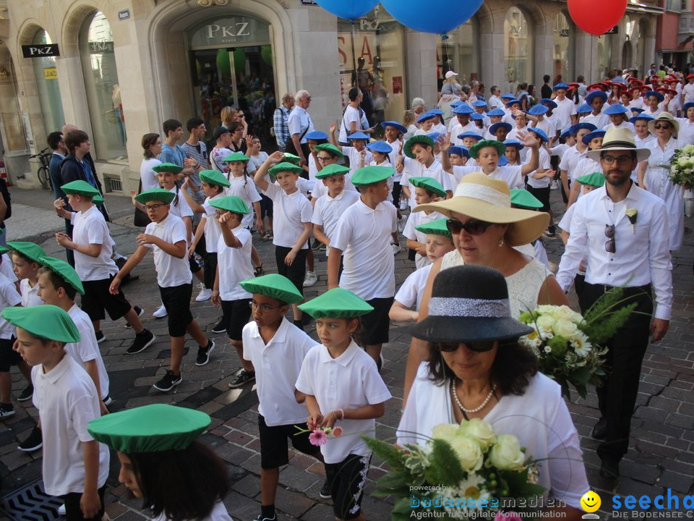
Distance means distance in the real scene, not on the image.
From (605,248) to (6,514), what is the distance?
458 centimetres

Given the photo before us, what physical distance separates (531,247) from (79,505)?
3.01m

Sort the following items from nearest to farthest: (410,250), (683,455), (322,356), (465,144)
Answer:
(322,356) < (683,455) < (410,250) < (465,144)

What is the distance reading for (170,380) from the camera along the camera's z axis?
6135 millimetres

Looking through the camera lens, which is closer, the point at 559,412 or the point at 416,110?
the point at 559,412

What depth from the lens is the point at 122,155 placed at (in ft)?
58.5

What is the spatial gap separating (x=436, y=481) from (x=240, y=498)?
9.18 ft

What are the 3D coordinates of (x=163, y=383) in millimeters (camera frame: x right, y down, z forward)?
(-1752, 1172, 6129)

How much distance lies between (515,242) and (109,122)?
16.8 metres

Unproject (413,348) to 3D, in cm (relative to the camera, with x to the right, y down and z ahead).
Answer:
(35, 46, 333)

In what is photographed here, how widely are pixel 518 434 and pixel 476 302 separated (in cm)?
47

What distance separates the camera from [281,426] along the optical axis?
4.11m

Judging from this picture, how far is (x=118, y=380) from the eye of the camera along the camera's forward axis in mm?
6509

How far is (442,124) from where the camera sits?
12618mm

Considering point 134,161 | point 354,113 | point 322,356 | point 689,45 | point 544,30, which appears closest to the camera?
point 322,356

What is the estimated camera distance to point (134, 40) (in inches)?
582

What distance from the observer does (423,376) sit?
246 cm

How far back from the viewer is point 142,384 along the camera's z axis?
6380mm

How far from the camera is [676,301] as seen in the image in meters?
7.63

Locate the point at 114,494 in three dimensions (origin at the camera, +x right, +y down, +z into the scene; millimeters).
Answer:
(-1658, 1670, 4580)

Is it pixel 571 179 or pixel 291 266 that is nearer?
pixel 291 266

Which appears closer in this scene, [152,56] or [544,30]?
[152,56]

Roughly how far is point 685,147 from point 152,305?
733 cm
